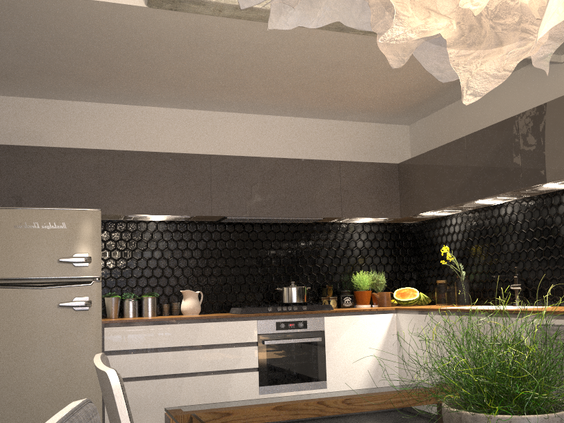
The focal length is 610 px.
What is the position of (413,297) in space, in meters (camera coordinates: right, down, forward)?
(1.21, 0.79, 5.58)

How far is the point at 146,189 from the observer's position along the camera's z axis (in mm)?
4987

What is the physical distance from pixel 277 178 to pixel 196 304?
4.27 ft

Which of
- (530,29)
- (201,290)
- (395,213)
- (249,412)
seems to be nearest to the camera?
(530,29)

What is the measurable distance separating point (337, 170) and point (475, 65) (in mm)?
4187

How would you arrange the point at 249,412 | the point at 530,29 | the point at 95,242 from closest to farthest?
1. the point at 530,29
2. the point at 249,412
3. the point at 95,242

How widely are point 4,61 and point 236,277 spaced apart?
252 centimetres

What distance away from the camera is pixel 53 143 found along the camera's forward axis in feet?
16.9

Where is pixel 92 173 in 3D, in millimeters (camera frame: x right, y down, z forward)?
(-1499, -298, 4863)

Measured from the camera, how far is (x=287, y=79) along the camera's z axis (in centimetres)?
488

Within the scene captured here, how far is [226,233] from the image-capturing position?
5513mm

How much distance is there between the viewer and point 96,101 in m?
5.26

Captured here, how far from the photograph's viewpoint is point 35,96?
16.7 feet

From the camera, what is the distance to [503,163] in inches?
174

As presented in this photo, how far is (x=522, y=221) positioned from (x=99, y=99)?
141 inches

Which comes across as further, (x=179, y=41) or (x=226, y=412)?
(x=179, y=41)

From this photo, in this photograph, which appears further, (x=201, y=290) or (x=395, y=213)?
(x=395, y=213)

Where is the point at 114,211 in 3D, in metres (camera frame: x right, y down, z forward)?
(-1.33, 0.00, 4.88)

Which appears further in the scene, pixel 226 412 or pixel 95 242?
pixel 95 242

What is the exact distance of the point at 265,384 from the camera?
4.83 m

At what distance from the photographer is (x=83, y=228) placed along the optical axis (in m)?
4.44

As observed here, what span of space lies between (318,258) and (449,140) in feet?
5.36

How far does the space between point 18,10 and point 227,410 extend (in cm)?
290
